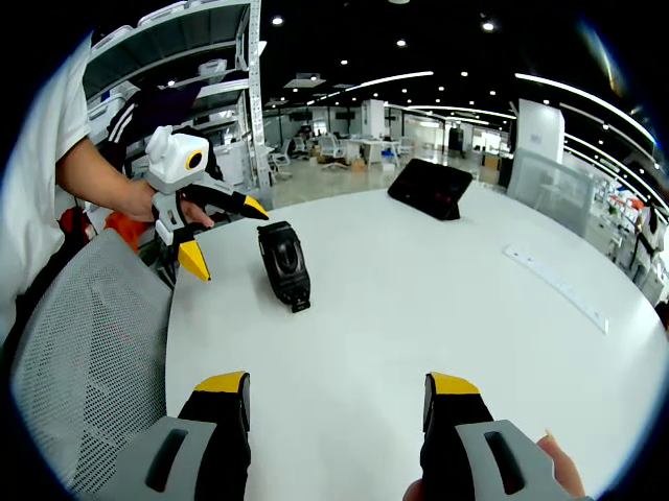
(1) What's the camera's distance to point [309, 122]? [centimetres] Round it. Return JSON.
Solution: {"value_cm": 505}
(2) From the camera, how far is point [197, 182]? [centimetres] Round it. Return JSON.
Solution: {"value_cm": 24}
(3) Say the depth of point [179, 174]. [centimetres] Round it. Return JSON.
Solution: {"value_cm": 19}
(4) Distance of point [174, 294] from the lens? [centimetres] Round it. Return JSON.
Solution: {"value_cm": 29}
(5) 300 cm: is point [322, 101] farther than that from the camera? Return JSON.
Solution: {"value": true}
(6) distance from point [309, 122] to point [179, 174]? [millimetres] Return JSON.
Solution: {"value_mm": 6152}
